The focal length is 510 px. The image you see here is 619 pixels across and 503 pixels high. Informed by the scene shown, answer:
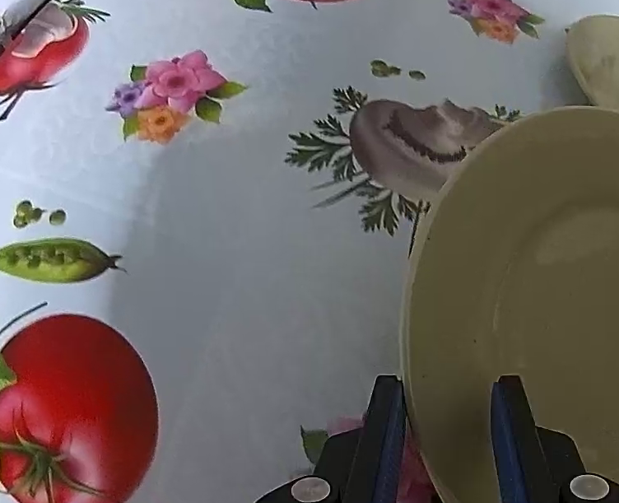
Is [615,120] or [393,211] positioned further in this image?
[393,211]

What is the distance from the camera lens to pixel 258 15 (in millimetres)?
238

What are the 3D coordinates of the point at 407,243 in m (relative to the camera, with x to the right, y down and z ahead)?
(0.035, -0.003, 0.177)

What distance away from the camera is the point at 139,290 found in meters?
0.166

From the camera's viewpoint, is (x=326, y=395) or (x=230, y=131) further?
(x=230, y=131)

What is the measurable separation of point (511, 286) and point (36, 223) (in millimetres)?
171

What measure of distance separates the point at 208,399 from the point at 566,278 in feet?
0.378

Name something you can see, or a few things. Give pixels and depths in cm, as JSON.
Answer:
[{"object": "table", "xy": [249, 222], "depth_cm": 17.9}]

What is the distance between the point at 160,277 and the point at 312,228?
5.6cm

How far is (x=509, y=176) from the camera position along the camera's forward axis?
0.130m

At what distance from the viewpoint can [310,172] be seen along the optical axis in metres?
0.191

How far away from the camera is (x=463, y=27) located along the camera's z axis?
245 millimetres

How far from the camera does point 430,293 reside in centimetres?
12.3

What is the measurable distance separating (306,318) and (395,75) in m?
0.123

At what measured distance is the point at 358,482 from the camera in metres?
0.079

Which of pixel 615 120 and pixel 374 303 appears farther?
pixel 374 303

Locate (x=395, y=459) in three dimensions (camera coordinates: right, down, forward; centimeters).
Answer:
(1.5, 4.0, 9.1)

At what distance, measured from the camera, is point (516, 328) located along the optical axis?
13.3 cm
